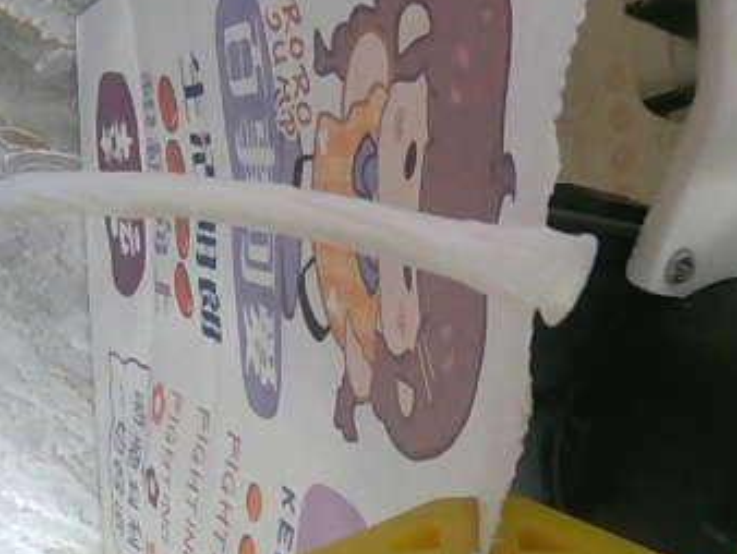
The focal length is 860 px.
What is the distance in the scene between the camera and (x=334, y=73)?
12.7cm

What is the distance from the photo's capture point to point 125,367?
0.282 metres

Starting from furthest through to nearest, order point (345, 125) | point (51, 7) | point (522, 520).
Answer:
1. point (51, 7)
2. point (345, 125)
3. point (522, 520)

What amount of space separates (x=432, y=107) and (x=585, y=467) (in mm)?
70

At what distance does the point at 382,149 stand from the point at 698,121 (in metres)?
0.054

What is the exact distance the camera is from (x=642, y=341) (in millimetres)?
138

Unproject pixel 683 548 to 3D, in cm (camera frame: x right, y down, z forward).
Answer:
(4.5, 3.9, 11.9)

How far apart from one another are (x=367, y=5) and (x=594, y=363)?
0.226ft

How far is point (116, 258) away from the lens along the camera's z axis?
10.86 inches

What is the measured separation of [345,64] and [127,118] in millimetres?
151

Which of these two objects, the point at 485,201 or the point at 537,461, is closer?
the point at 485,201

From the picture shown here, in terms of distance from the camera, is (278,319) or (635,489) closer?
(635,489)

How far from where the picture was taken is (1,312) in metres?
0.309

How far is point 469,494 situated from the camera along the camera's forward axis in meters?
0.101

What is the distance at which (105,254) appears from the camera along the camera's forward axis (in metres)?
0.288

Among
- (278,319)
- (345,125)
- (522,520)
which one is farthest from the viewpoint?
(278,319)

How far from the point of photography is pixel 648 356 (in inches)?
5.35

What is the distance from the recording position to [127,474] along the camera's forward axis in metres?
0.289

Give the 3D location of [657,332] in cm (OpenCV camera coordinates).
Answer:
(4.7, 0.9, 13.7)

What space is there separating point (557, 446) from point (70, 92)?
237 millimetres

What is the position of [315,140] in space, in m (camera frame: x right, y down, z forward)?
(-0.008, -0.022, 0.137)

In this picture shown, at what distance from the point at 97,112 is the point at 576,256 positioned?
24.1 centimetres

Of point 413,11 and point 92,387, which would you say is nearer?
point 413,11
